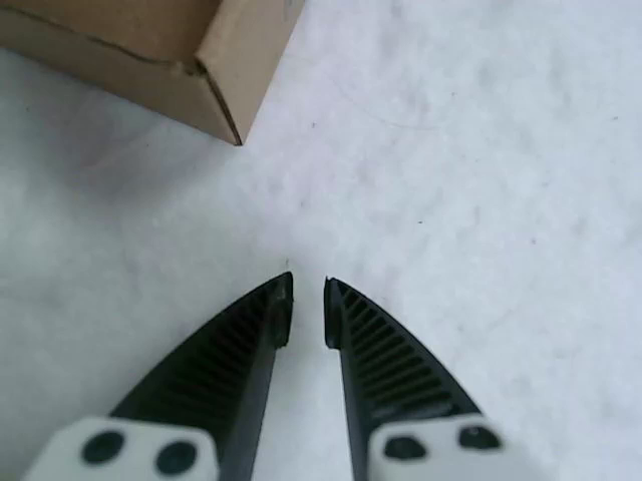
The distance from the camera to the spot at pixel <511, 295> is 17 centimeters.
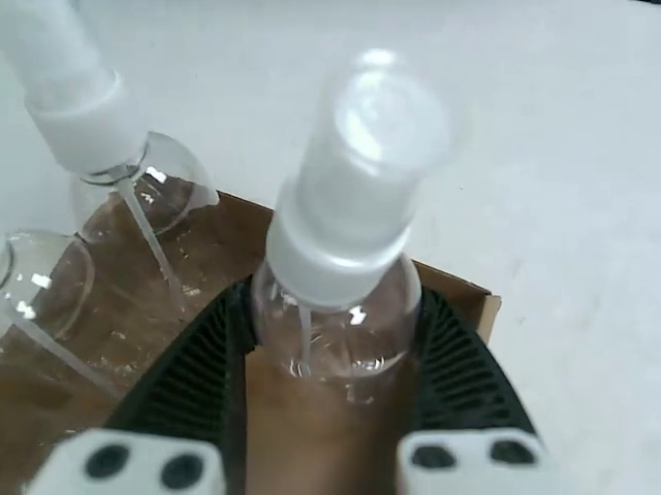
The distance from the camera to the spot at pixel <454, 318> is 12 centimeters.
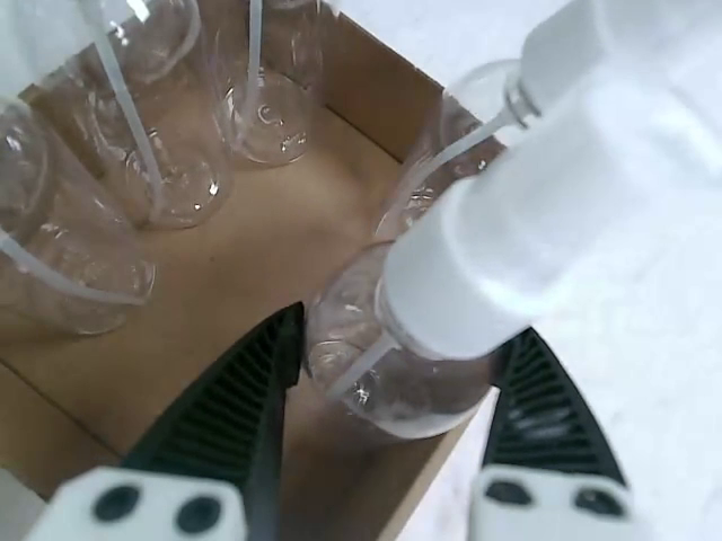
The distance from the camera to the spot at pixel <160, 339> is 17 centimeters.
